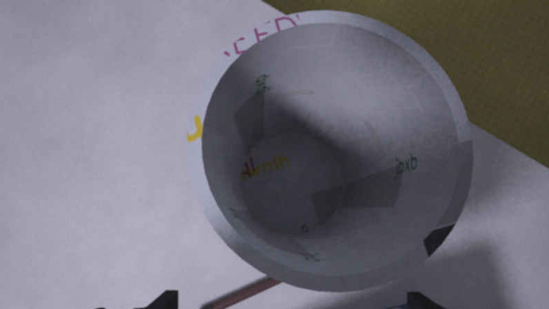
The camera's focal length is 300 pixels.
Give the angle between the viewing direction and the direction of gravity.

roughly 12°

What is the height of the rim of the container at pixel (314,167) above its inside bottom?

roughly 126 mm

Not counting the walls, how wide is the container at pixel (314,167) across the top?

roughly 87 mm

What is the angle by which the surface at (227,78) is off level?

roughly 89°

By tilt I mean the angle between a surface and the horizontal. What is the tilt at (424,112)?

roughly 89°

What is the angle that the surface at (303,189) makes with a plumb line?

roughly 90°

